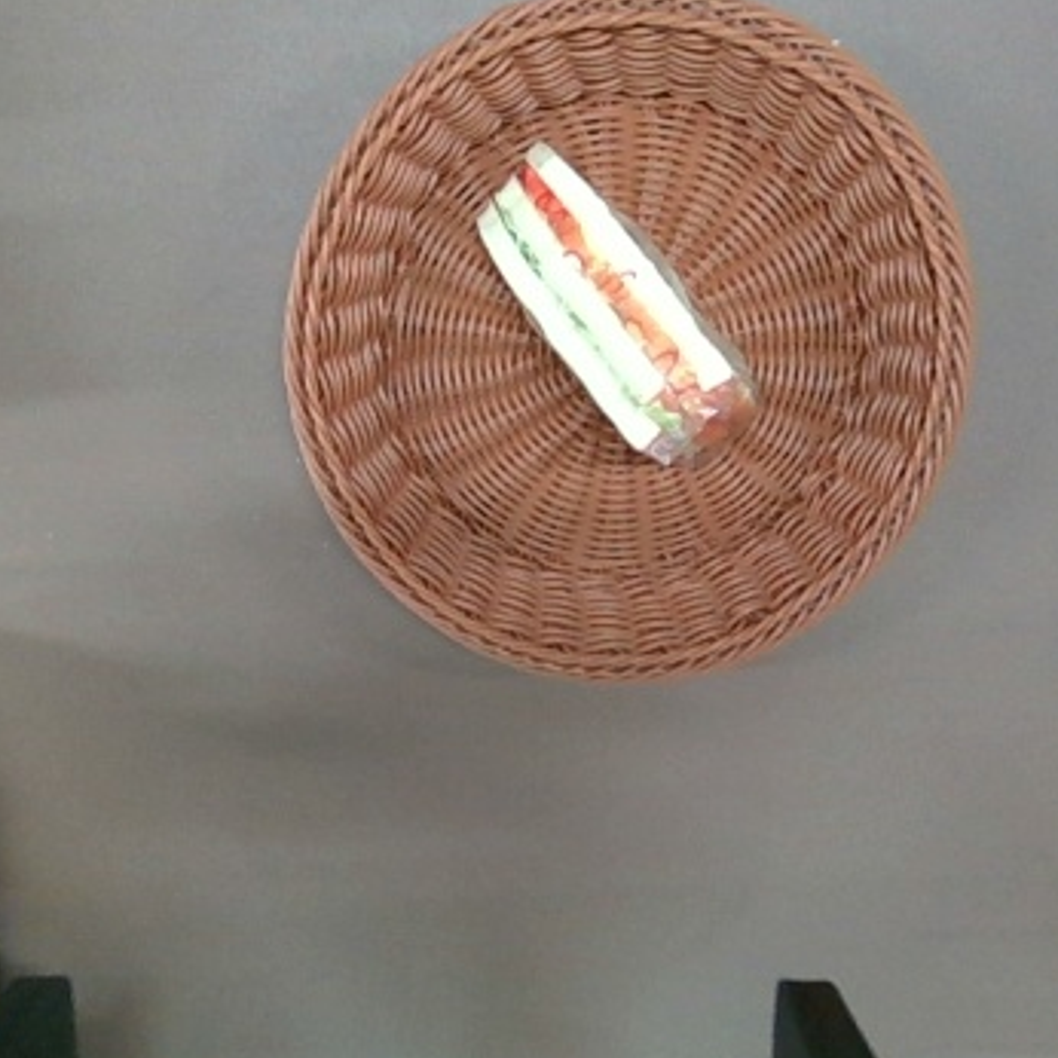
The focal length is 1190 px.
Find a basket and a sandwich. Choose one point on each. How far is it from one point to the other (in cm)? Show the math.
Basket: at (423, 481), depth: about 56.4 cm
Sandwich: at (606, 310), depth: about 45.8 cm
Gap across the image: about 9.6 cm
Depth gap = 56.4 - 45.8 = 10.6 cm
Straight-line distance = sqrt(gap across the image^2 + depth gap^2) = sqrt(9.6^2 + 10.6^2) = 14.3 cm
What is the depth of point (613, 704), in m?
0.61
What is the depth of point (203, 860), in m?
0.64
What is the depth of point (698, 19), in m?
0.46
